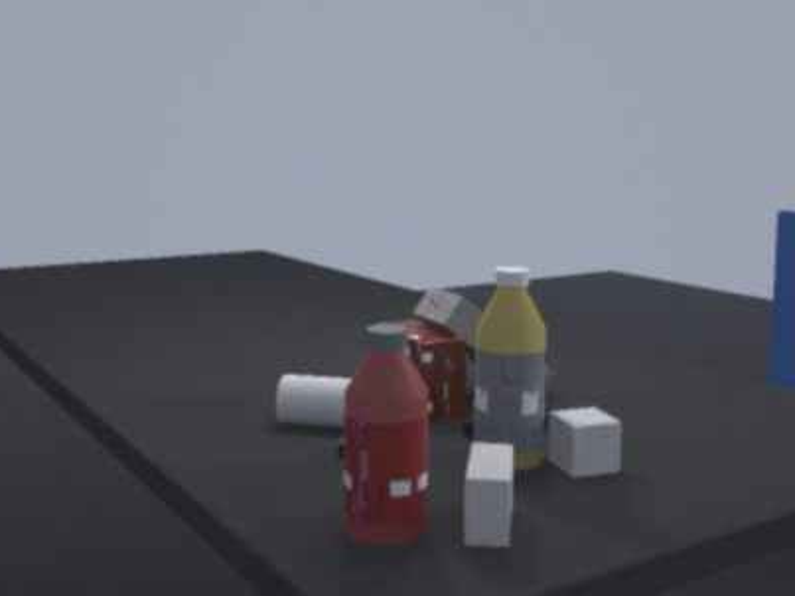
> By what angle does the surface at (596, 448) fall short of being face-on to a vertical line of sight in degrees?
Roughly 90 degrees
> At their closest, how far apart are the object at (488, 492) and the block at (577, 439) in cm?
Roughly 8.6 centimeters
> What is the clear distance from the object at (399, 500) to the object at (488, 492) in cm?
Roughly 2.9 centimeters
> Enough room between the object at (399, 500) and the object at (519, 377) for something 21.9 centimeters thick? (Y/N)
N
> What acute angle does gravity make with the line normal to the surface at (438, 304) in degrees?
Roughly 51 degrees
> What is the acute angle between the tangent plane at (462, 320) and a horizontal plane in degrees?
Roughly 90 degrees
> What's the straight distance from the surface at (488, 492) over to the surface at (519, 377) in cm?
Roughly 17.1 centimeters
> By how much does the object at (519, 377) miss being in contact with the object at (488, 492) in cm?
Roughly 8.2 centimeters
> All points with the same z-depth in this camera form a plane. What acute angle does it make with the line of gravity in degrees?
Roughly 10 degrees
